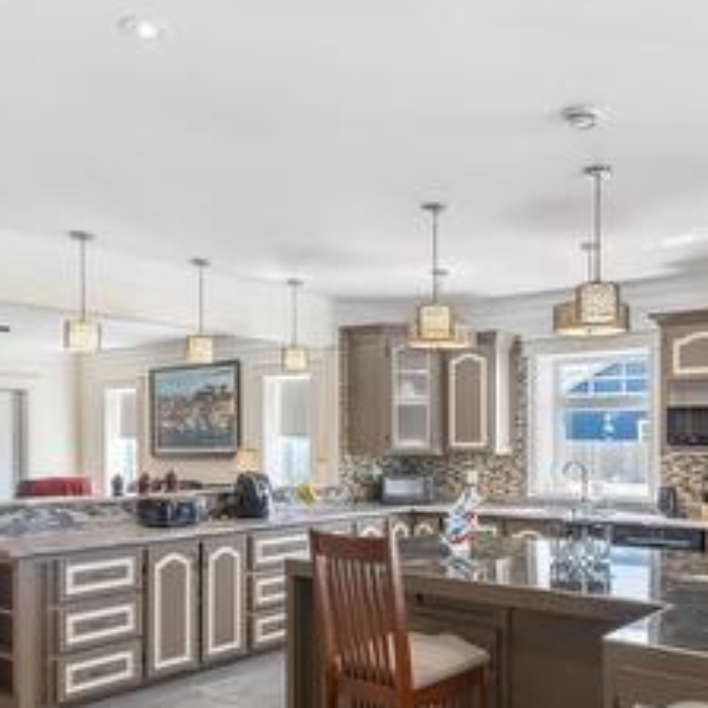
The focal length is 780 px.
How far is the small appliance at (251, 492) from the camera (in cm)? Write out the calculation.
Endpoints: (251, 470), (251, 519)
True size ≈ 31.8 cm
Size in pixels = 519 - 470 = 49 px
Distance from the camera = focal length · true size / size in pixels = 780 · 31.8 / 49 = 506.2 cm
